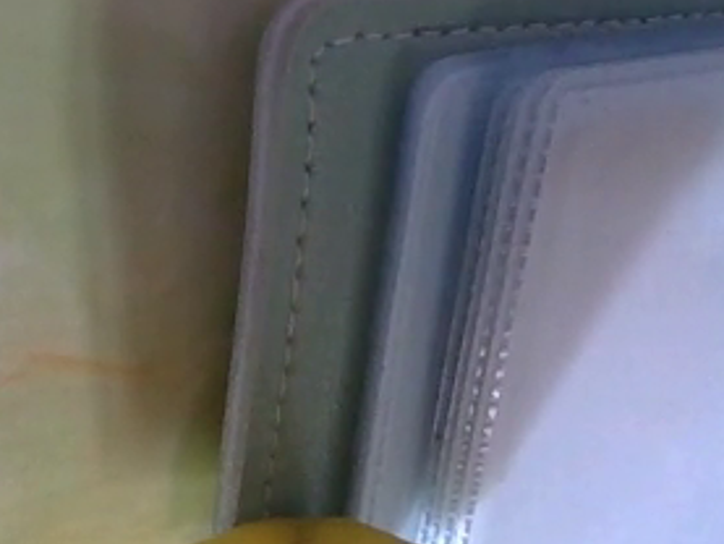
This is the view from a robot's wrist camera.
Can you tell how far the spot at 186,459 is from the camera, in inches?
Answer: It's 3.6 in away.
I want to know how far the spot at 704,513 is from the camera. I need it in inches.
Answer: Around 5.1 in.
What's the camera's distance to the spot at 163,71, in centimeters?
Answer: The depth is 7.3 cm.
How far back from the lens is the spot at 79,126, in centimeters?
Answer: Estimated at 7.1 cm.
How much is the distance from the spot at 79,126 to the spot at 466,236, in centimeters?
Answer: About 3.3 cm apart.
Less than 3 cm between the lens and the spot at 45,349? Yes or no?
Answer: No.
